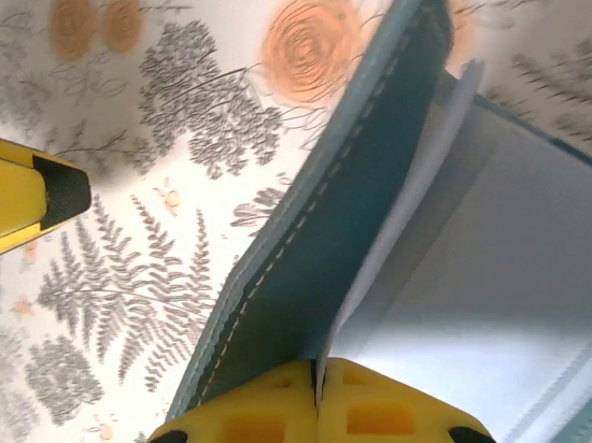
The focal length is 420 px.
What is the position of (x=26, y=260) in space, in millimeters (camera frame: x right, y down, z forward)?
(-167, 24, 265)

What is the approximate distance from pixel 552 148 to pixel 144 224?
6.87 inches

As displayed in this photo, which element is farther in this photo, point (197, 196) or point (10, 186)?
point (197, 196)

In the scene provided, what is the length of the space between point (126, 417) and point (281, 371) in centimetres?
18.6

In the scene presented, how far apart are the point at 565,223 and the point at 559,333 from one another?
31 mm

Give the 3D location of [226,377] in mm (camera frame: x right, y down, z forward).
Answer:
(-13, 30, 81)

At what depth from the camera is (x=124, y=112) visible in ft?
0.685

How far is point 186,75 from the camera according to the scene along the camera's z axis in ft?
0.613

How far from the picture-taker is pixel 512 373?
11.8 centimetres

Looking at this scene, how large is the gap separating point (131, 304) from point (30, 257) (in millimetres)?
93

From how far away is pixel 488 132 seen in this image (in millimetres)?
123

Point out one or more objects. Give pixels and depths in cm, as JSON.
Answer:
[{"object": "teal cover", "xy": [340, 220], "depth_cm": 10.0}]

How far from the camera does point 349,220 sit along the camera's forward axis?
0.101 meters

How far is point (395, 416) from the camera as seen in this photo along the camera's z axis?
2.74 inches

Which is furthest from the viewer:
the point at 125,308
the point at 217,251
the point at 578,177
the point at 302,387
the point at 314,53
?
the point at 125,308

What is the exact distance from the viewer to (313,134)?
158mm

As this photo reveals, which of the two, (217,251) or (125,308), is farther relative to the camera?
(125,308)

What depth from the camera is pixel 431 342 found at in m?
0.127
